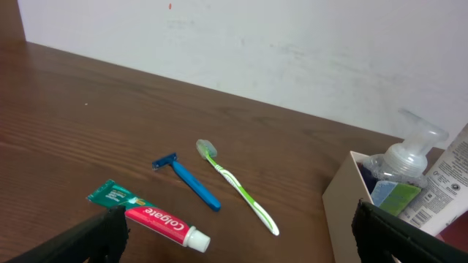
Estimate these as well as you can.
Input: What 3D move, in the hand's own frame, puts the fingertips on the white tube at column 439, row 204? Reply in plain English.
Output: In the end effector's own frame, reaching the white tube at column 439, row 204 takes a move of 24.6 cm to the right, 13.2 cm down and 14.6 cm forward.
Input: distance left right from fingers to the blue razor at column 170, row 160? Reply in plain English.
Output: Probably 9.6 cm to the left.
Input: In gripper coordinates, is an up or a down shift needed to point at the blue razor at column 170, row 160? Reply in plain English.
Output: In the end effector's frame, the vertical direction toward the blue razor at column 170, row 160 is down.
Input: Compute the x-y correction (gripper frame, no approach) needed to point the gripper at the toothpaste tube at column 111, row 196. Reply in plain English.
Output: Move the gripper 14.4 cm to the left and 11.5 cm down.
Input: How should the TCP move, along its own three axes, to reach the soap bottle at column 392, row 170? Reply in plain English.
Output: Measured from the fingertips in the end effector's frame, the soap bottle at column 392, row 170 lies 18.5 cm to the right, 9.1 cm down and 15.9 cm forward.
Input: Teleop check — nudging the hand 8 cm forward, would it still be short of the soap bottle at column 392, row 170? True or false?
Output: true
